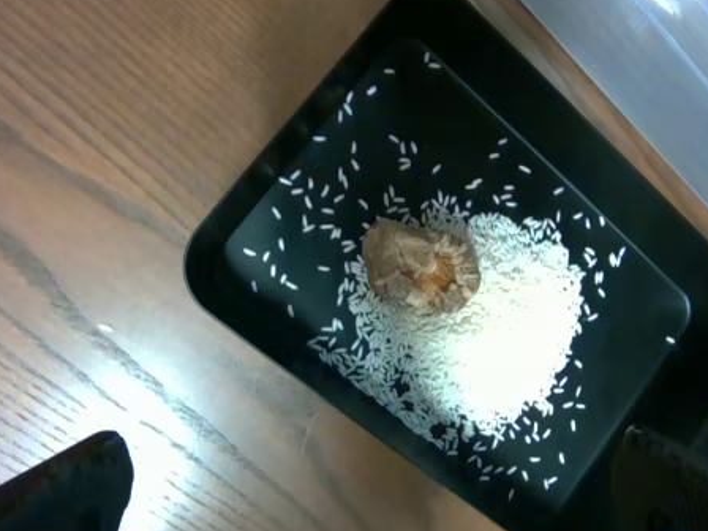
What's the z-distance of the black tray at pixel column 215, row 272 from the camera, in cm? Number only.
25.8
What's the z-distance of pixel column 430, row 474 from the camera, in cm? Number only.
27.4
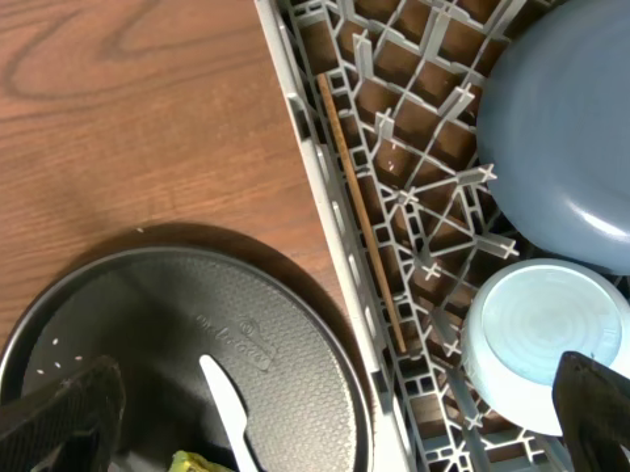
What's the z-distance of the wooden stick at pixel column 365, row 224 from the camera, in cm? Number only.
35.3
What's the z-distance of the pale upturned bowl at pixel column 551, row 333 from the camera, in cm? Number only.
26.3
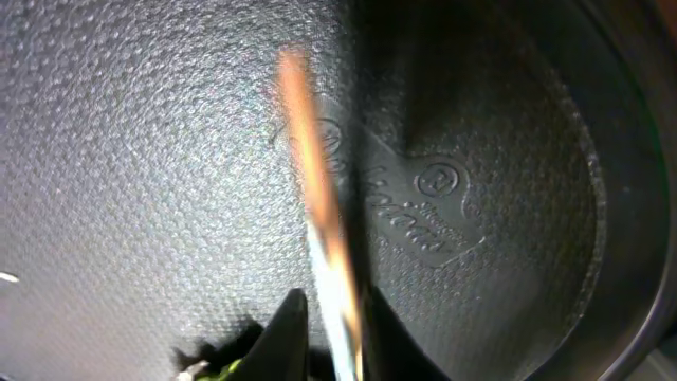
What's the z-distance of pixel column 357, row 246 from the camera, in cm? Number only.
13.2
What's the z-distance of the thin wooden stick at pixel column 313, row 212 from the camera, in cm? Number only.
12.4
